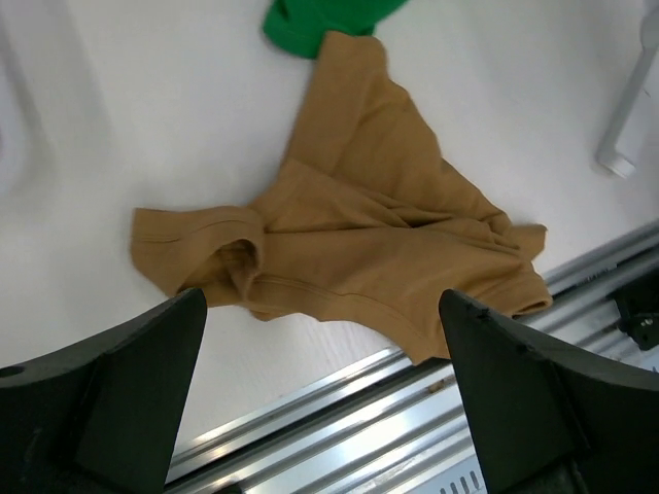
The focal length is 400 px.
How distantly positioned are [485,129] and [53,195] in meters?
0.39

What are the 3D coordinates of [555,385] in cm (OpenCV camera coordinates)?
(4.5, 2.7, 7.9)

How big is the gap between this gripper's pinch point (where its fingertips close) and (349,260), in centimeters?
15.9

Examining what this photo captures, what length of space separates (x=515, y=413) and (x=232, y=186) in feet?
0.96

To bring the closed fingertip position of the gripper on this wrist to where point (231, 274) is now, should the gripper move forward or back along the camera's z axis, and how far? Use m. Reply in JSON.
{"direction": "forward", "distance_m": 0.158}

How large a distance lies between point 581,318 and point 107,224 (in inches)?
17.88

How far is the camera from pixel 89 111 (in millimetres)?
320

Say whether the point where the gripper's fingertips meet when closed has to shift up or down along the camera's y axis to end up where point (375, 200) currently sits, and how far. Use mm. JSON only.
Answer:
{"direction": "up", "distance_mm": 63}

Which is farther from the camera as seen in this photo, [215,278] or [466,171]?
[466,171]

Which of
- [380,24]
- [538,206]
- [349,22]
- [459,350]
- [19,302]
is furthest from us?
[538,206]

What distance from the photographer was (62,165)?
1.029ft

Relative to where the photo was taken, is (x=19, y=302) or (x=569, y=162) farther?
(x=569, y=162)

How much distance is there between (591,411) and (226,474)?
331mm

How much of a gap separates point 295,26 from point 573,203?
12.73 inches

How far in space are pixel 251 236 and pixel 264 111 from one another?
0.13 metres

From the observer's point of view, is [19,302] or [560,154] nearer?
[19,302]

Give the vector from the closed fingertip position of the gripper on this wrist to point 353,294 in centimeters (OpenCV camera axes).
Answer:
(1.9, 1.4, 15.4)

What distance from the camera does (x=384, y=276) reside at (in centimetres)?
30.4

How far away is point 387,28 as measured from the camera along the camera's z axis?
378 mm

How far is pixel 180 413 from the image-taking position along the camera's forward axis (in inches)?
5.04

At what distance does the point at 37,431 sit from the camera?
64 millimetres

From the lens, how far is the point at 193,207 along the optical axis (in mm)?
333

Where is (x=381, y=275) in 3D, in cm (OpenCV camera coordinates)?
(3.8, 1.8, 30.3)

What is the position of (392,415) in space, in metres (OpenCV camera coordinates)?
(0.056, 0.149, 0.361)

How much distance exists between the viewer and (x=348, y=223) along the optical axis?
1.052ft

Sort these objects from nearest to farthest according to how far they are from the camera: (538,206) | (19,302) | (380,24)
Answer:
1. (19,302)
2. (380,24)
3. (538,206)

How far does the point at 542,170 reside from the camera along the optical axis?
1.333 feet
